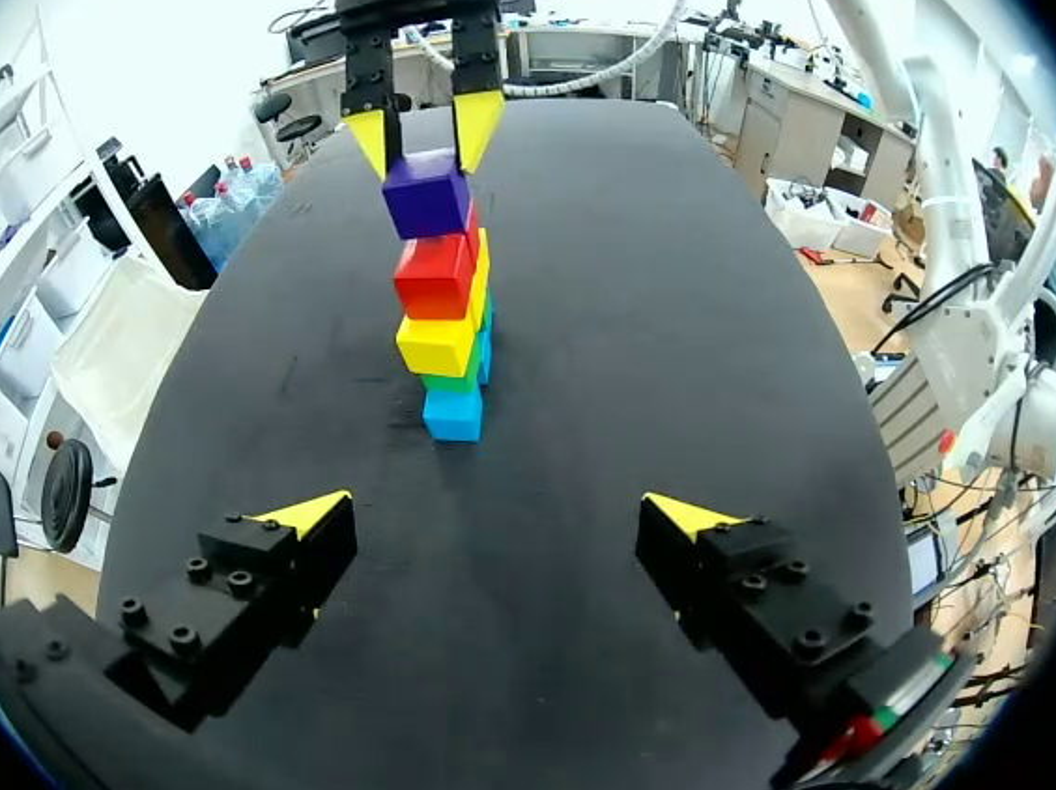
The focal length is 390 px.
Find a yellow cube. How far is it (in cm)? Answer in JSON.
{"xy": [436, 346], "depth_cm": 18.8}
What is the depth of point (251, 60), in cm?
181.4
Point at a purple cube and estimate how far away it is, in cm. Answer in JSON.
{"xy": [425, 187], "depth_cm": 15.2}
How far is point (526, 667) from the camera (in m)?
0.162
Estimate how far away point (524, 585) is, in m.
0.192
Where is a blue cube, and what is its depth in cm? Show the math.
Pixel: (449, 411)
Edges: (423, 415), (481, 415)
Apparent span = 481 - 423 = 58 px
True span ≈ 3.5 cm
Distance = focal length · true span / apparent span = 390 · 3.5 / 58 = 23.5 cm
